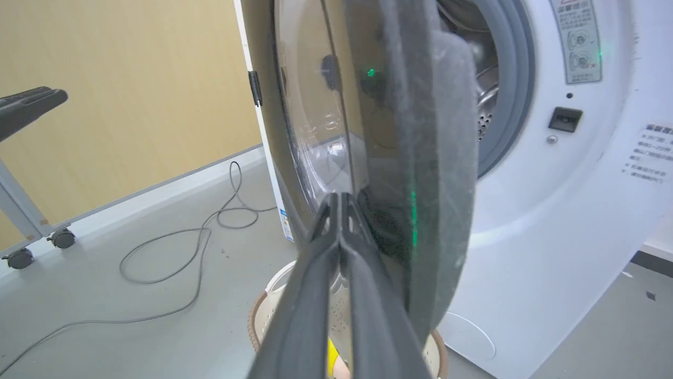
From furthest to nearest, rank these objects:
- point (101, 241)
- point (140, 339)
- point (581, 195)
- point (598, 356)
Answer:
point (101, 241), point (140, 339), point (598, 356), point (581, 195)

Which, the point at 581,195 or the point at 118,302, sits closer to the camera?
the point at 581,195

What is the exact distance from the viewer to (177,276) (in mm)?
710

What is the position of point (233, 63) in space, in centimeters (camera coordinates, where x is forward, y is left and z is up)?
(101.7, 40.7, 49.8)

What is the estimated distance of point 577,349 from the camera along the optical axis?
49.1 cm

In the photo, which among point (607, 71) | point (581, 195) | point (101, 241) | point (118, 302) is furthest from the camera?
point (101, 241)

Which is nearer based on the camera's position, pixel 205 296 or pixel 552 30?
pixel 552 30

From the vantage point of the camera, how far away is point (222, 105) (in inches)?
41.28

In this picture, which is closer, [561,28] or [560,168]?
[561,28]

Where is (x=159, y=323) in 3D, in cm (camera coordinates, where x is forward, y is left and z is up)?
(59.6, 41.6, -31.3)

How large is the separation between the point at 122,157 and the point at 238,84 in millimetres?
499

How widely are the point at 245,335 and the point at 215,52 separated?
3.116 feet

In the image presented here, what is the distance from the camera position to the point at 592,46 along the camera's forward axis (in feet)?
0.684

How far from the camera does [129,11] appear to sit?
0.733 m

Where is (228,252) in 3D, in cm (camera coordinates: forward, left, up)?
(77.6, 32.3, -18.9)

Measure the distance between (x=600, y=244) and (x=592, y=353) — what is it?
0.413 m

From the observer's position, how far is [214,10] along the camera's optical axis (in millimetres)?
893

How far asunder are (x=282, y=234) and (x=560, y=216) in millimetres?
700

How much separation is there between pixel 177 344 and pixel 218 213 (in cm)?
46.5

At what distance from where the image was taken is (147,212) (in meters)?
0.971

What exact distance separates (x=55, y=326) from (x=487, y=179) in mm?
973

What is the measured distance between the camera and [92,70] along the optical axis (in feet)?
2.391

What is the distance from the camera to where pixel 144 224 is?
0.911 m
